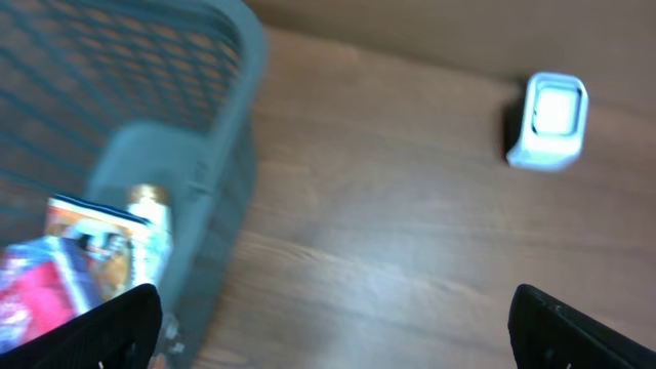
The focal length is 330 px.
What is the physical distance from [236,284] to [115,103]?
1.006 feet

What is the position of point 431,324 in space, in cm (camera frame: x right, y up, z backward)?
(14.4, -19.7, -47.0)

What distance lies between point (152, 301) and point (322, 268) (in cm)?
40.7

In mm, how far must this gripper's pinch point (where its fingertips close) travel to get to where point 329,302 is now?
401

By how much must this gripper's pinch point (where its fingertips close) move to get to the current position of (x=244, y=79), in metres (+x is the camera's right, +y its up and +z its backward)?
(-0.065, 0.115, -0.160)

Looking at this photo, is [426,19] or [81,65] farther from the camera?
[426,19]

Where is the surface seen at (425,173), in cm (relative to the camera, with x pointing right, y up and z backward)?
(15.6, 1.9, -54.0)

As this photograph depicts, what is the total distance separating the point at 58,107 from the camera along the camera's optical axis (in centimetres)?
40.4

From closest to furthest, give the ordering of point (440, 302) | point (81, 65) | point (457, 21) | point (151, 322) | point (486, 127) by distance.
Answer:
point (151, 322) < point (81, 65) < point (440, 302) < point (457, 21) < point (486, 127)

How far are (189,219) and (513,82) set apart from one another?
0.607 m

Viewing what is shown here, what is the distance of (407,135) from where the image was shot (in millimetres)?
560

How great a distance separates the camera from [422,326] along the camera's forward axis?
469mm

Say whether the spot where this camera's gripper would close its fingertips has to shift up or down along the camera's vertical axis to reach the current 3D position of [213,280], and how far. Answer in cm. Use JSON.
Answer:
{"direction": "down", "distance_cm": 7.5}

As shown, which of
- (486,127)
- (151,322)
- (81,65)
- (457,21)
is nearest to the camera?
(151,322)

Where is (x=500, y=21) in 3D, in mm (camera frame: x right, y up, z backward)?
(261, 252, -504)

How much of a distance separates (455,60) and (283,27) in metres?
0.322

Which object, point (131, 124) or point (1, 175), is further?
point (131, 124)

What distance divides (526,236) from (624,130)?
284 mm

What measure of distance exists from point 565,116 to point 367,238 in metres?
0.350

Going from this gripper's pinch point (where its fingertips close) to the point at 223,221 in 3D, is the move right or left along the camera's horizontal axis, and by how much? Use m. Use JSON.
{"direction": "left", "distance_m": 0.105}

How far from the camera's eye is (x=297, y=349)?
0.453 m

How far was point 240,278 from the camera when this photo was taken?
477 millimetres

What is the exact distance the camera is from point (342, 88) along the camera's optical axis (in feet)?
1.911

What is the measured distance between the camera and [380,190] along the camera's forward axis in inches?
20.80

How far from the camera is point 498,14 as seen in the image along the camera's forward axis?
49.7cm

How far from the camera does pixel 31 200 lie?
39.7cm

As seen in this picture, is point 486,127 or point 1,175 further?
point 486,127
